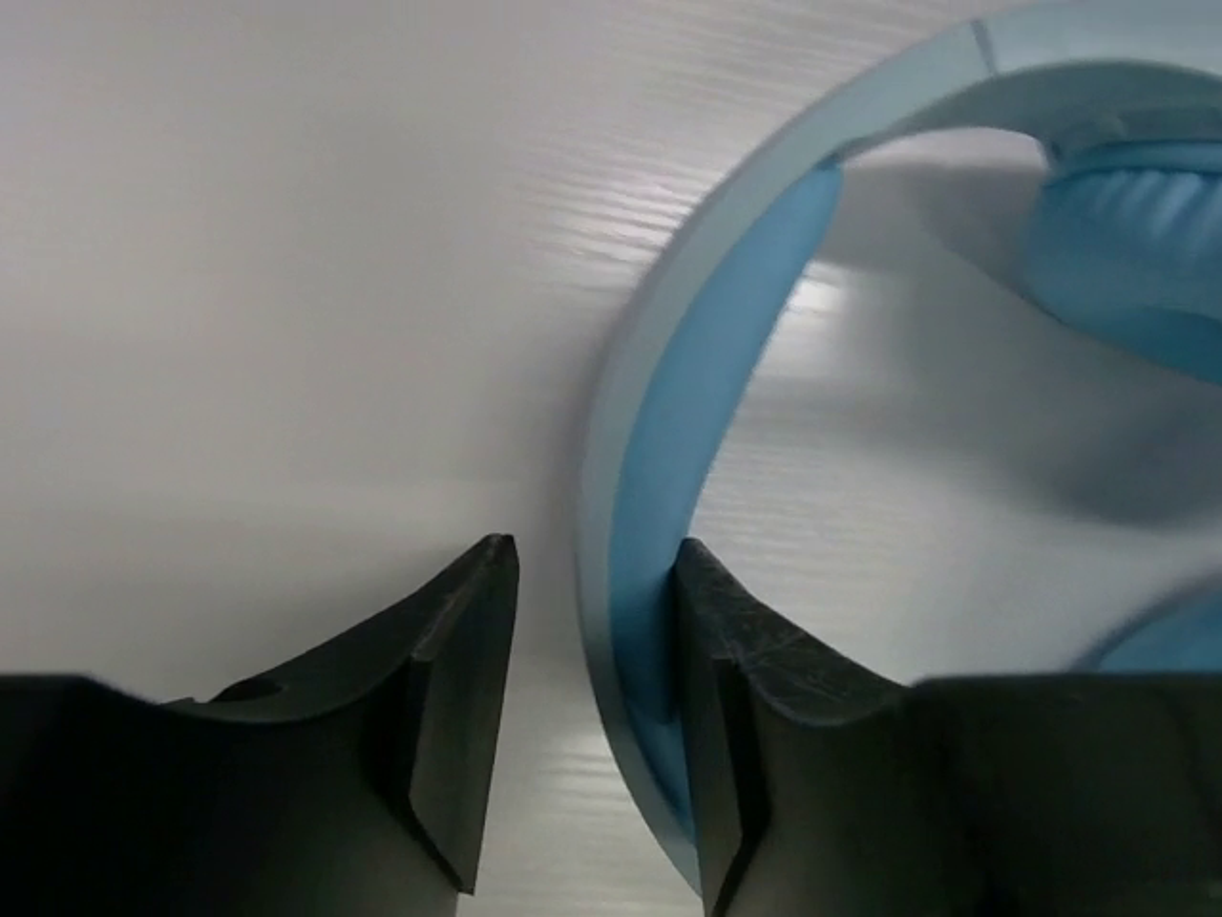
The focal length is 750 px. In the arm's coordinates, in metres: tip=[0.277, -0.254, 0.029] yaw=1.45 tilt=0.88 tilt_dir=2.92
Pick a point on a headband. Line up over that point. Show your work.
Headband: pixel (642, 633)
Spot straight below the gripper: (587, 550)
Error right in the picture ≈ 0.006 m
Error up in the picture ≈ -0.010 m
Picture right, in the arm's axes = (cos(yaw), sin(yaw)) = (cos(1.45), sin(1.45)) = (0.121, 0.993)
Picture up, in the arm's axes = (-sin(yaw), cos(yaw)) = (-0.993, 0.121)
Move = error right * picture right + error up * picture up = 0.006 * (0.121, 0.993) + (-0.010) * (-0.993, 0.121) = (0.011, 0.005) m
New position = tip + move = (0.277, -0.254) + (0.011, 0.005) = (0.288, -0.249) m
Length of the move = sqrt(0.011^2 + 0.005^2) = 0.012 m
Lined up before moving (within 0.02 m)? 0.012 < 0.02, so yes
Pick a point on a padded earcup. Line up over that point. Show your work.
Padded earcup: pixel (1144, 230)
Spot straight below the gripper: (587, 550)
Error right in the picture ≈ 0.084 m
Error up in the picture ≈ 0.055 m
Picture right, in the arm's axes = (cos(yaw), sin(yaw)) = (cos(1.45), sin(1.45)) = (0.121, 0.993)
Picture up, in the arm's axes = (-sin(yaw), cos(yaw)) = (-0.993, 0.121)
Move = error right * picture right + error up * picture up = 0.084 * (0.121, 0.993) + 0.055 * (-0.993, 0.121) = (-0.044, 0.090) m
New position = tip + move = (0.277, -0.254) + (-0.044, 0.090) = (0.233, -0.164) m
Length of the move = sqrt((-0.044)^2 + 0.090^2) = 0.100 m
Lined up before moving (within 0.02 m)? 0.100 >= 0.02, so no
